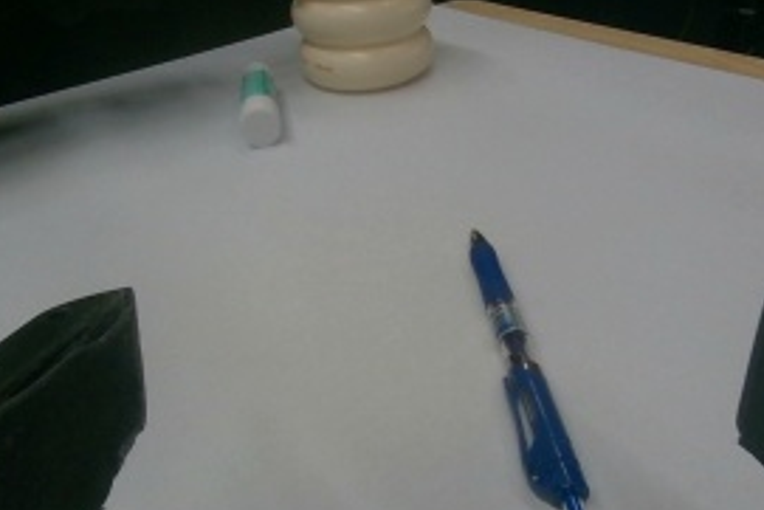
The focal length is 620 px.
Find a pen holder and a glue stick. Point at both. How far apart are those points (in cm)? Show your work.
Pen holder: at (362, 1), depth ≈ 41.9 cm
Glue stick: at (260, 97), depth ≈ 39.1 cm
Gap in the image plane ≈ 9.8 cm
Depth gap = 41.9 - 39.1 = 2.8 cm
Straight-line distance = √(gap in the image plane² + depth gap²) = √(9.8² + 2.8²) = 10.2 cm
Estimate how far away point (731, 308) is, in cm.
23.6
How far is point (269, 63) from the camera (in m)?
0.53
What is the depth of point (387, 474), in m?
0.19
